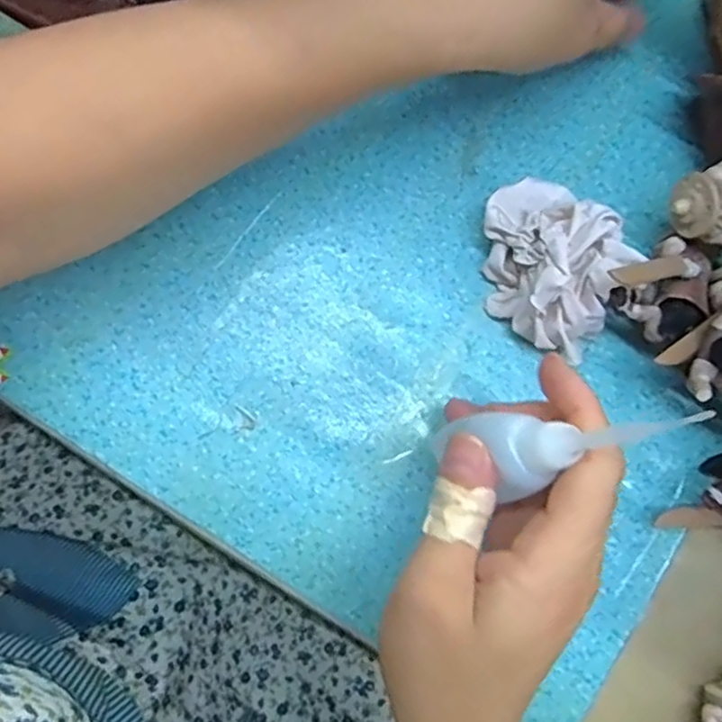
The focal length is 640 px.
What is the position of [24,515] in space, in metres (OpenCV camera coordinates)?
(-0.230, 0.105, 0.437)

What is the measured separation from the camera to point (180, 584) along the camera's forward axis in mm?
409

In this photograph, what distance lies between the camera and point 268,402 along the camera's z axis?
0.299 metres

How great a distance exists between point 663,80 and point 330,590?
11.88 inches

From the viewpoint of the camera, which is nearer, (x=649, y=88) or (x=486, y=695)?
(x=486, y=695)

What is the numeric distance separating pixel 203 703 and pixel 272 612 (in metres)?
0.082

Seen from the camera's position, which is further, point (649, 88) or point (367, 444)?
point (649, 88)

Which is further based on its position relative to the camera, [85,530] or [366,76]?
[85,530]

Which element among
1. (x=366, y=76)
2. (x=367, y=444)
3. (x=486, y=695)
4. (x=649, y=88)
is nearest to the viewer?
(x=486, y=695)

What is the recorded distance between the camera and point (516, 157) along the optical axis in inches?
12.62

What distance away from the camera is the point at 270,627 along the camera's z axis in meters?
0.452

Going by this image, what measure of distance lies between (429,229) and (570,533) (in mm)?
167

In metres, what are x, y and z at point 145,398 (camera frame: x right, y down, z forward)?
(-0.100, 0.017, 0.298)

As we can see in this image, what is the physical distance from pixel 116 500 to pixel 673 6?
455 millimetres

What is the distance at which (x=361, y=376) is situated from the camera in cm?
30.2

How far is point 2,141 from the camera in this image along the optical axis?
20.0 centimetres

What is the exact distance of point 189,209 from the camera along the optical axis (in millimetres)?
312

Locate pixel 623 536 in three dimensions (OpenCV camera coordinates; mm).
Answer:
(120, 80, 293)

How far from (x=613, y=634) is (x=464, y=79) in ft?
0.905

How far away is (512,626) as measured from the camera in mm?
193

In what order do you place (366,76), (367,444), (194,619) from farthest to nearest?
(194,619) → (367,444) → (366,76)

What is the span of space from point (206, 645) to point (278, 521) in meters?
0.170

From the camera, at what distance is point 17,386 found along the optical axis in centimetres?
29.7
